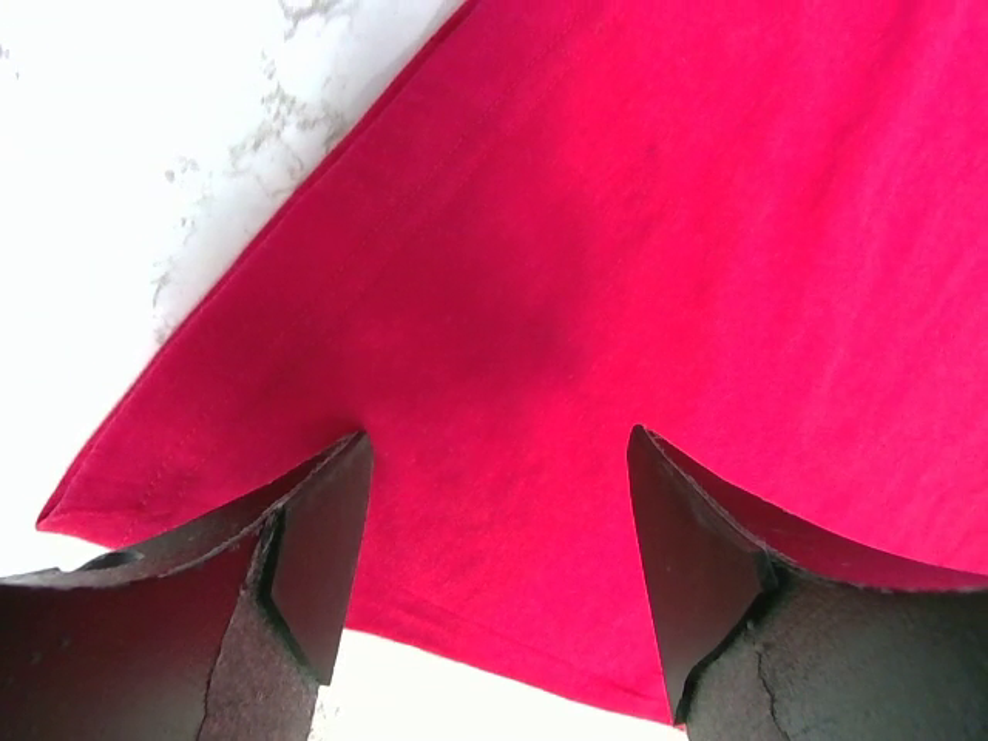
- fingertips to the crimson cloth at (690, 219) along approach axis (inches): 2.2
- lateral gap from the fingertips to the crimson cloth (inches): right: 2.1
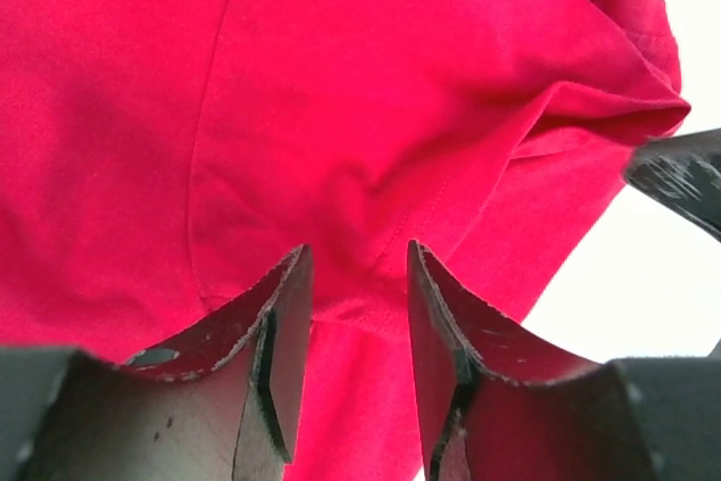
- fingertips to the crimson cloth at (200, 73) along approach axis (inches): 1.6
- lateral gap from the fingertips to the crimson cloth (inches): left: 1.8
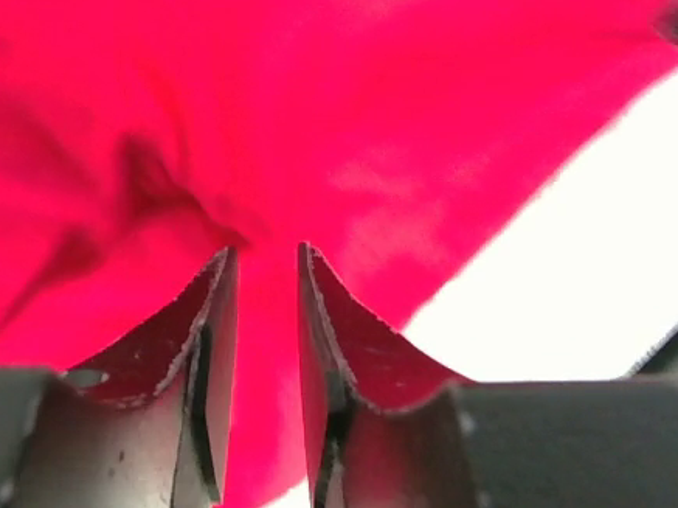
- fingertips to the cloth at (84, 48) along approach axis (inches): 1.2
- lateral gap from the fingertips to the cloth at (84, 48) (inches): left: 1.6
